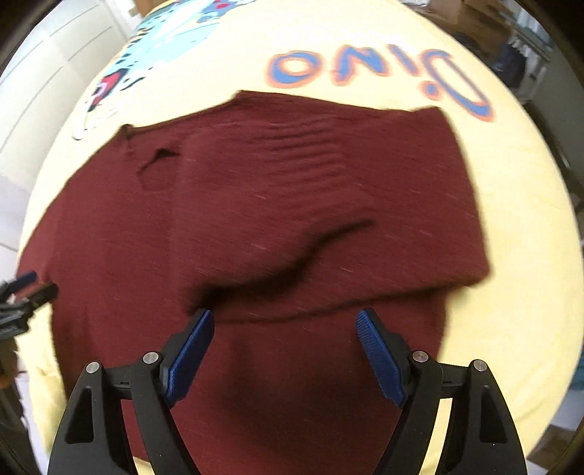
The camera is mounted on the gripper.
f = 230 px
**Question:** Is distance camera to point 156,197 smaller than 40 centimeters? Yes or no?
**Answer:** Yes.

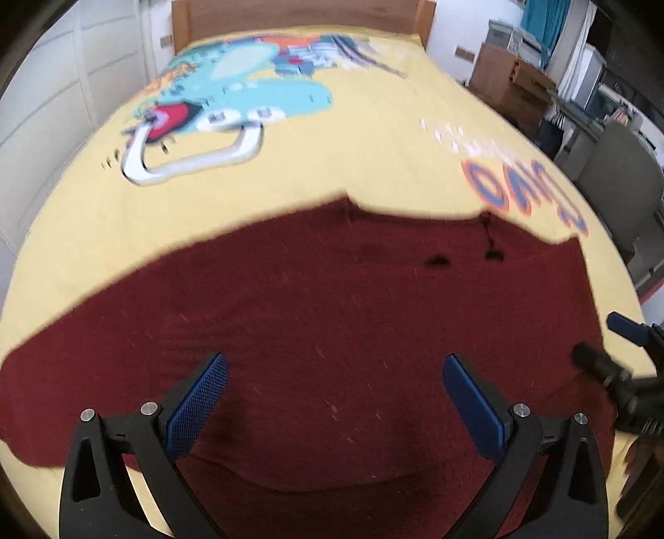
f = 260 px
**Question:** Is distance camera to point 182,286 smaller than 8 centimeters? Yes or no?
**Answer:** No.

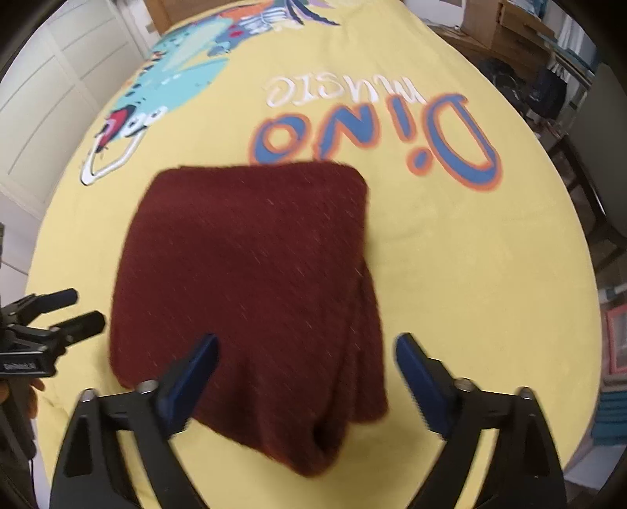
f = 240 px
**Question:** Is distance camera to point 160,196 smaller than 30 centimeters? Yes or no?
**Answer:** Yes.

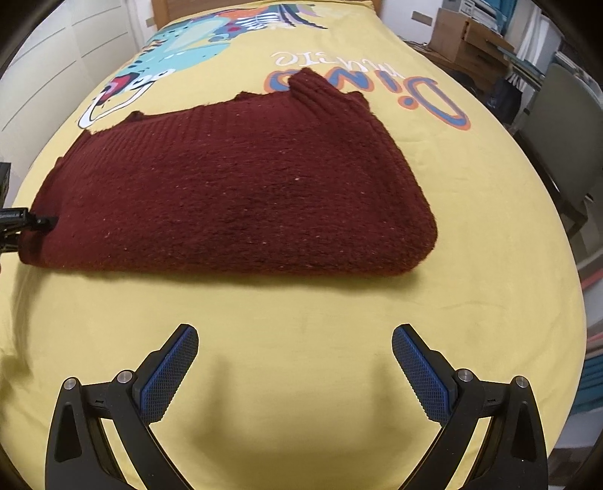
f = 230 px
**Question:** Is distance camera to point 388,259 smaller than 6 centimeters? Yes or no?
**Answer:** No.

